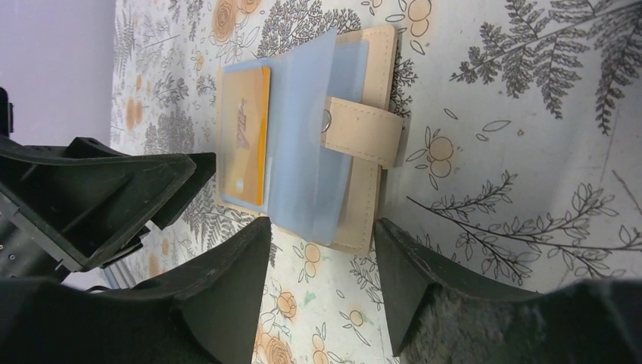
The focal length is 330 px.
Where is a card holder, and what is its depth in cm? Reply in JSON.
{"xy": [333, 176], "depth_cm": 15.6}
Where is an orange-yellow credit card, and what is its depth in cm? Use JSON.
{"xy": [246, 83], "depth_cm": 21.0}
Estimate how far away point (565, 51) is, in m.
0.101
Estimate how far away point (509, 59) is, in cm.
11.2
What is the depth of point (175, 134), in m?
0.333
